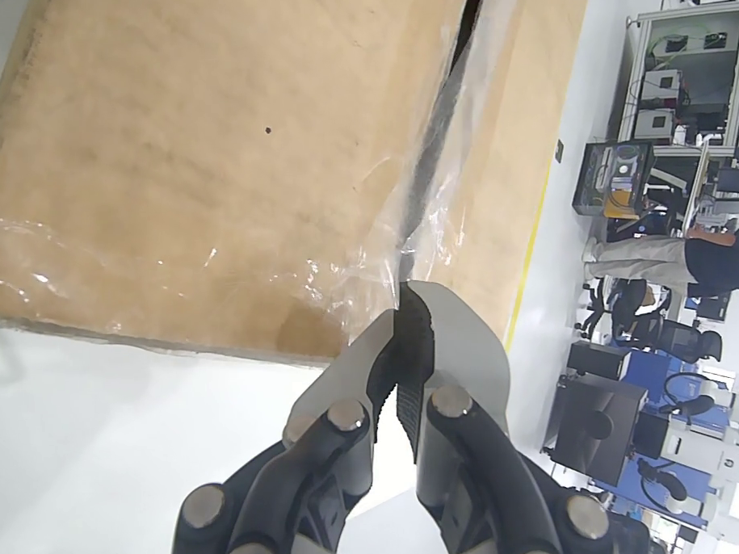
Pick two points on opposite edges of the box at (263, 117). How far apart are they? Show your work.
Physical size: about 12.4 cm
Edges: (11, 49), (417, 159)
Apparent size = sqrt((417 - 11)^2 + (159 - 49)^2) = 421 px
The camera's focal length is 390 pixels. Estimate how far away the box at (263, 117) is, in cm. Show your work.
Distance from the camera = focal length * physical size / apparent size = 390 * 12.4 / 421 = 11.5 cm
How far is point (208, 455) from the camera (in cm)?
29.5
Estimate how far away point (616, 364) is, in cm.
340.8
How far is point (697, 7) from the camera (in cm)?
270.1
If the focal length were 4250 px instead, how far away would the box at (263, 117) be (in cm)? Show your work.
Distance from the camera = focal length * physical size / apparent size = 4250 * 12.4 / 421 = 125.2 cm
